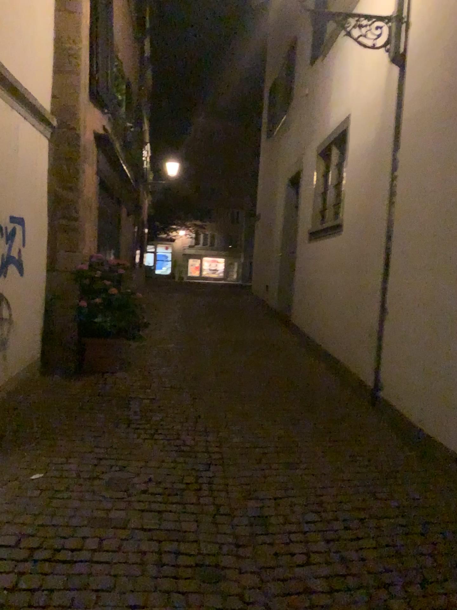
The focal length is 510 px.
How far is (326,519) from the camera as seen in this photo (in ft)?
9.69

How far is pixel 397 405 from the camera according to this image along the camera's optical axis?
14.4ft

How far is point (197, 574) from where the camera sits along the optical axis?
8.05 ft

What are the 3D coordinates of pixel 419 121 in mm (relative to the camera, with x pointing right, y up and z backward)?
(1533, 1415, -4062)

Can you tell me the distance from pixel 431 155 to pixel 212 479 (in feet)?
9.77

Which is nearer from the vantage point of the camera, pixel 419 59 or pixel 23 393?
pixel 419 59

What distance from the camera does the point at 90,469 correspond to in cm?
339

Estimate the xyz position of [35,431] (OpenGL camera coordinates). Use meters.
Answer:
(-1.48, -1.02, -3.90)

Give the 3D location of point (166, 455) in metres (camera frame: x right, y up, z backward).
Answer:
(-0.45, -1.15, -3.73)

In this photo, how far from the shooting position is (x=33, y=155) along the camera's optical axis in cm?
461

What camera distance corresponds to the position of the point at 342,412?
478 cm

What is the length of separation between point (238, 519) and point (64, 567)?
0.99 metres

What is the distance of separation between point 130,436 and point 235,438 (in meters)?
0.84

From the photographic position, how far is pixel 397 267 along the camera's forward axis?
4340 millimetres

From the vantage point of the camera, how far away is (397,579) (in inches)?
96.0

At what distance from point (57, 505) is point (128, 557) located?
0.63m

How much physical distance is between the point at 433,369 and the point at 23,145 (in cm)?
392

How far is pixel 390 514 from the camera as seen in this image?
9.87ft

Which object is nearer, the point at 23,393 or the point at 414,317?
the point at 414,317

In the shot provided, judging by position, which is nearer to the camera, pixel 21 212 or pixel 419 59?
pixel 419 59

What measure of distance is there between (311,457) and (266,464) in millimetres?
372
